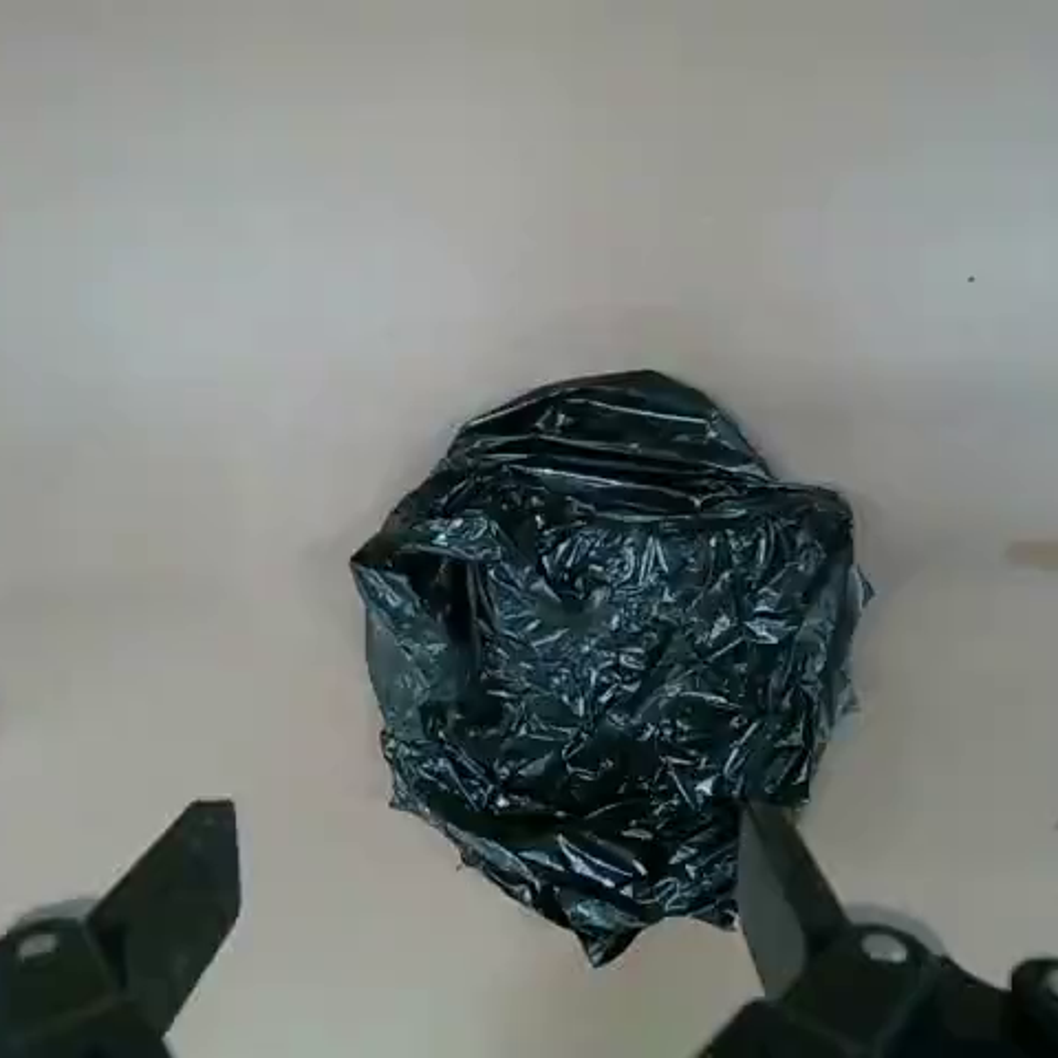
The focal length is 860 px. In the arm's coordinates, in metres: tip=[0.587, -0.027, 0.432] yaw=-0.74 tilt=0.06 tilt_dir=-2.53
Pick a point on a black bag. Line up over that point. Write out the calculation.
Black bag: pixel (616, 611)
Spot straight below the gripper: (545, 501)
Gap right in the picture ≈ 0.047 m
Gap up in the picture ≈ -0.079 m
Picture right, in the arm's axes = (cos(yaw), sin(yaw)) = (cos(-0.74), sin(-0.74)) = (0.738, -0.674)
Picture up, in the arm's axes = (-sin(yaw), cos(yaw)) = (0.674, 0.738)
Move = gap right * picture right + gap up * picture up = 0.047 * (0.738, -0.674) + (-0.079) * (0.674, 0.738) = (-0.019, -0.090) m
New position = tip + move = (0.587, -0.027) + (-0.019, -0.090) = (0.568, -0.117) m
Length of the move = sqrt((-0.019)^2 + (-0.090)^2) = 0.092 m
Lined up already (within 0.02 m)? 0.092 >= 0.02, so no
